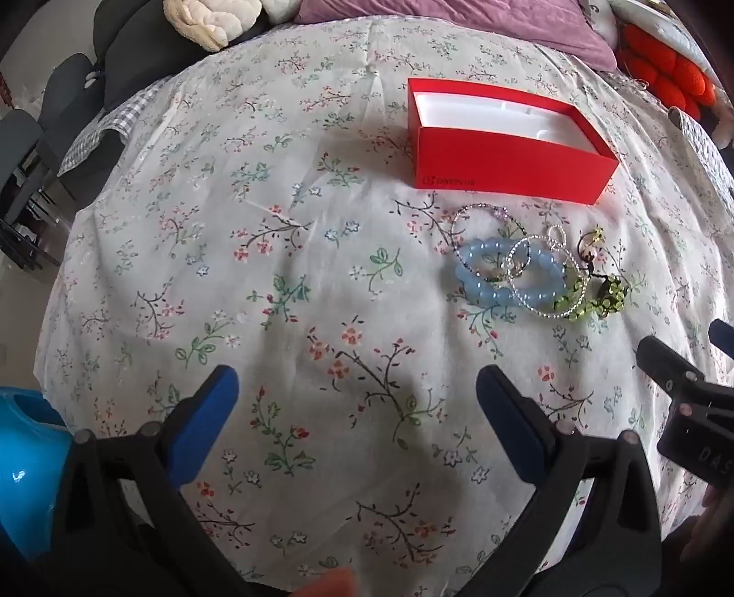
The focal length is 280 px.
Prompt: How much farther away does the spot at (x=276, y=94) sit than the open red box seen at (x=509, y=153)?
(A) 13.2cm (B) 19.5cm (C) 8.9cm (D) 28.7cm
Response: A

Prompt: Checking: how far is the spot at (x=541, y=280) from my camera right now?
(A) 16.1cm (B) 32.5cm
Response: A

Prompt: Depth check: which is nearer the camera, the spot at (x=253, y=345) or the spot at (x=129, y=262)?
(A) the spot at (x=129, y=262) (B) the spot at (x=253, y=345)
Response: B

